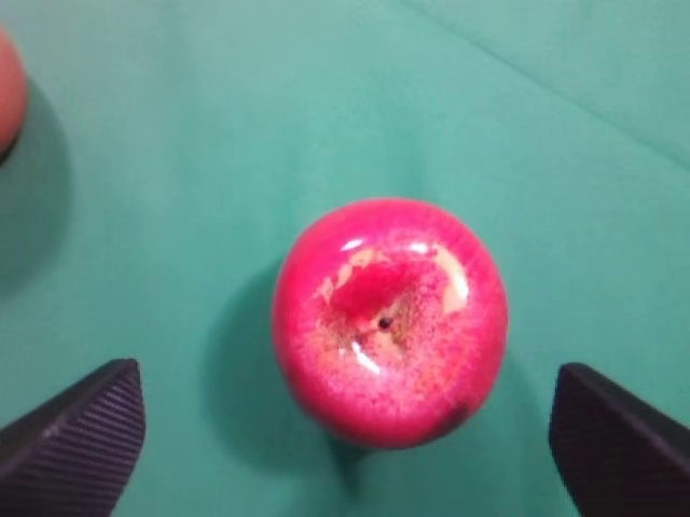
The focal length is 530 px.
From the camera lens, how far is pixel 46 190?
0.722ft

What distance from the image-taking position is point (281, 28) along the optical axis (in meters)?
0.226

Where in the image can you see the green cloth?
(217, 129)

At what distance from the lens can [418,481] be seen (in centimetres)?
21.0

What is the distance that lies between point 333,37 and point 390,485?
18.4 centimetres

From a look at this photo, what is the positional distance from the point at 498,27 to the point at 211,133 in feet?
0.421

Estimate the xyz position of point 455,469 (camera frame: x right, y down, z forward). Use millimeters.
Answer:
(44, 86, 210)

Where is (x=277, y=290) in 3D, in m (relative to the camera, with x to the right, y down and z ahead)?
(-0.020, 0.012, 0.161)

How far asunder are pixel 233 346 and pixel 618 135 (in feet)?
0.590

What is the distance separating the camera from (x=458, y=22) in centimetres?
22.6

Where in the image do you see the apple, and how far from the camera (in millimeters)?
[388,319], 157 millimeters

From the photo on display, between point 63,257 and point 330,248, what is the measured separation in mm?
128

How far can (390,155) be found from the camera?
0.724 feet

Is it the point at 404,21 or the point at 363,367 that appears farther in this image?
the point at 404,21

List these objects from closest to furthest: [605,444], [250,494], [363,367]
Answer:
[605,444], [363,367], [250,494]

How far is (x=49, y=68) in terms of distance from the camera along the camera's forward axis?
225 mm

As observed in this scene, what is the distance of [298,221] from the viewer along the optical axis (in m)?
0.218

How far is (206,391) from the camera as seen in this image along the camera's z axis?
213mm

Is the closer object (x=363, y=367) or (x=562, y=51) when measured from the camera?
(x=363, y=367)
